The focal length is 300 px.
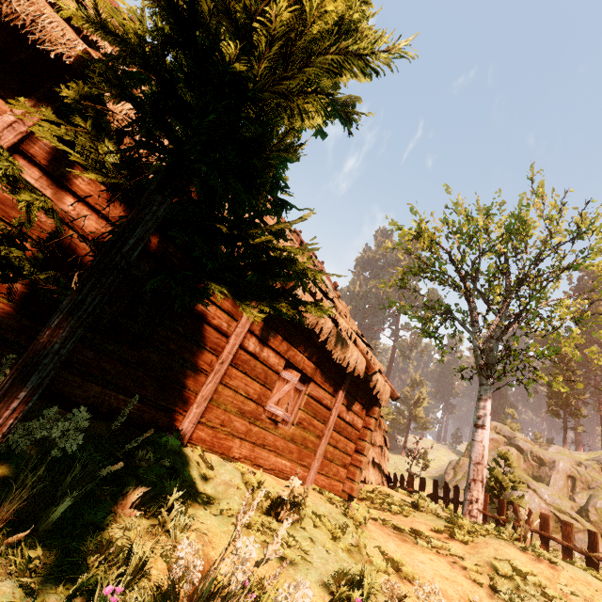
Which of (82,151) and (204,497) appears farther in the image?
(204,497)

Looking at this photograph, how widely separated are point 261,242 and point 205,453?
4317 mm

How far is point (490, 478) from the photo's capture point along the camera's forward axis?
1328 cm

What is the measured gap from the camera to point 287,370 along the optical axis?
6.88 meters

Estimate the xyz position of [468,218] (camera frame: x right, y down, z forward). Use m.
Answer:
(8.99, -4.41, 16.12)

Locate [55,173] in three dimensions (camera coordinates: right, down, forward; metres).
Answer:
(-2.96, -1.53, 3.62)

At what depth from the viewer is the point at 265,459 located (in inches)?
251

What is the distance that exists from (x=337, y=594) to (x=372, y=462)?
8.32 m

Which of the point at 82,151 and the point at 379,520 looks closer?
the point at 82,151

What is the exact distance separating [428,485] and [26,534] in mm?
45917

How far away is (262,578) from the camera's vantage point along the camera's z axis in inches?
124

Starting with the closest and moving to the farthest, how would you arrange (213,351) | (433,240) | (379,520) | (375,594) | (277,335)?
1. (375,594)
2. (213,351)
3. (277,335)
4. (379,520)
5. (433,240)

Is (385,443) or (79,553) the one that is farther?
(385,443)

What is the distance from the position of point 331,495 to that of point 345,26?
8112 millimetres

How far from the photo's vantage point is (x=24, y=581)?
1878 mm

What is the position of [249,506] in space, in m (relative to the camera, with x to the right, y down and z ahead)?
(-0.77, 3.08, 4.51)

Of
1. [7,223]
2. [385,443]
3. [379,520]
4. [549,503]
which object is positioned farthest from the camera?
[549,503]

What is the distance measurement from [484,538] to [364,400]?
4.06 m

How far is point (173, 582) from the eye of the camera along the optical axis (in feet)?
7.39

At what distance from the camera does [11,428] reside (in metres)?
1.72

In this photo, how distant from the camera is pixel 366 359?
8.59 m

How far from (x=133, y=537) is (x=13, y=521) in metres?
0.98

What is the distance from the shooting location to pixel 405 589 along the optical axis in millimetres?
4277
